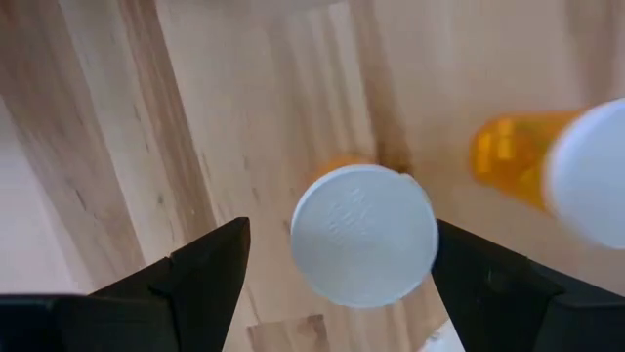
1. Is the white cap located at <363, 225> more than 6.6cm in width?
No
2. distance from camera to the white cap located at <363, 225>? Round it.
9cm
